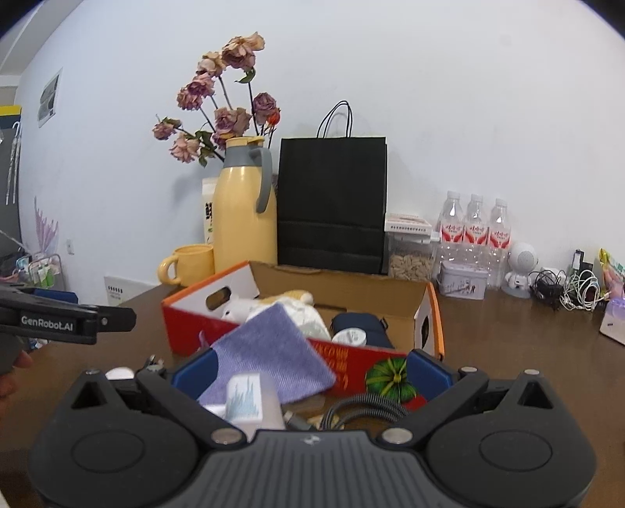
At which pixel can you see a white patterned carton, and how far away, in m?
(248,399), 0.195 m

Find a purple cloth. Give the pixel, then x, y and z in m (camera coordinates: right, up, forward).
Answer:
(270, 352), at (-0.043, -0.069, 0.281)

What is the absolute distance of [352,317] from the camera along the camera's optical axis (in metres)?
0.406

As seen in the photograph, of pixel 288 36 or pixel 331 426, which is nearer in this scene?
pixel 331 426

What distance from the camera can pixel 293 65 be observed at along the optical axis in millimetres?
642

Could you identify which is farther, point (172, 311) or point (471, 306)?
point (471, 306)

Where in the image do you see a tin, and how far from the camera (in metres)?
[463, 285], 0.565 metres

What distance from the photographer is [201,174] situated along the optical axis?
2.713ft

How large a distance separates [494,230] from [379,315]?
0.381 metres

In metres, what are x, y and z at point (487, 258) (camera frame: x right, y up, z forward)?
(0.418, 0.057, 0.607)

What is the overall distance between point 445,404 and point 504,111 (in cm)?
78.9

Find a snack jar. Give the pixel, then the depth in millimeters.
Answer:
(410,254), 594 millimeters

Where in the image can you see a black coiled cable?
(363, 406)

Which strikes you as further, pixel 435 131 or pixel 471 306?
pixel 435 131

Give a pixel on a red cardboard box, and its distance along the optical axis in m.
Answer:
(188, 324), 0.320 m

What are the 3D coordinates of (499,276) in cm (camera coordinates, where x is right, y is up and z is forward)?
(46.4, 1.6, 62.0)

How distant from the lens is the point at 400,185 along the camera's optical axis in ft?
2.208

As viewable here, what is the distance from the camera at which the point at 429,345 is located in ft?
0.964

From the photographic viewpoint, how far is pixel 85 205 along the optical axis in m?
1.058

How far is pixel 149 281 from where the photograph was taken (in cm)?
103.4

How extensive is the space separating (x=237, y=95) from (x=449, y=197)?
663 millimetres

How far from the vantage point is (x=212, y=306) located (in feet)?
1.389

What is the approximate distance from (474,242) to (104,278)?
149.0 centimetres
